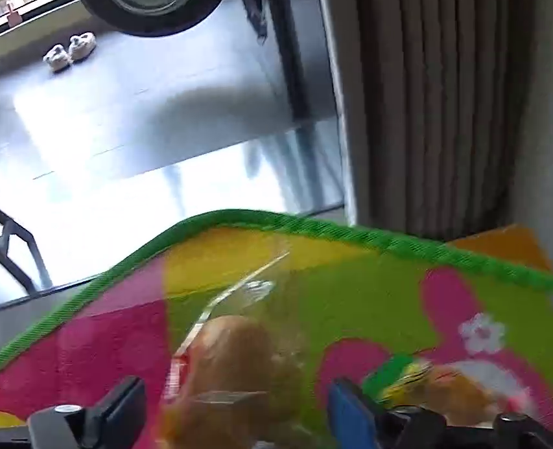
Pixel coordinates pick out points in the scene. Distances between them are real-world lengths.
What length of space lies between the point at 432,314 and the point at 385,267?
0.120 ft

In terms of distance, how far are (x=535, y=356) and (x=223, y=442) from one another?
0.488 ft

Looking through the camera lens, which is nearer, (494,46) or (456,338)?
(456,338)

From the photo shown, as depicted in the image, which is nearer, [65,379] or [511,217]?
[65,379]

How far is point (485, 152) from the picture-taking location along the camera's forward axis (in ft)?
2.59

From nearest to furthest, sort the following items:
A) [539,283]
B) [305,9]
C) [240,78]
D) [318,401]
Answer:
[318,401], [539,283], [305,9], [240,78]

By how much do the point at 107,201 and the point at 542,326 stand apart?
117.7 cm

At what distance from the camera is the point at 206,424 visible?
13.9 centimetres

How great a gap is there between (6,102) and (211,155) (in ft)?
3.94

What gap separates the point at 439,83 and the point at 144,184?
0.82m

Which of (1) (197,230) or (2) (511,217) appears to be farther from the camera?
(2) (511,217)

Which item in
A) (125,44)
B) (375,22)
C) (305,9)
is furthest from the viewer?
(125,44)

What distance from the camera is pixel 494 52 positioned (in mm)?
657

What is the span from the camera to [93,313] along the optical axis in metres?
0.26

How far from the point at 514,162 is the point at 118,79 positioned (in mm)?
1430

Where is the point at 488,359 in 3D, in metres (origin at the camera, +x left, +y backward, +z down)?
(-0.097, -0.198, 0.059)

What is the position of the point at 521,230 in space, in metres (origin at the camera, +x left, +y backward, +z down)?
(-0.148, -0.267, 0.001)

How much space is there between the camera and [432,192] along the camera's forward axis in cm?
83.6

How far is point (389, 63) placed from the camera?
65.9cm

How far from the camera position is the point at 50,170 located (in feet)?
4.56

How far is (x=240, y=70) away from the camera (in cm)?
154.6

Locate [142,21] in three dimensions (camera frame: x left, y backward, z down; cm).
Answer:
(42.2, -145.7, -67.7)

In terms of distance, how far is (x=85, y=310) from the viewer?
0.26 metres
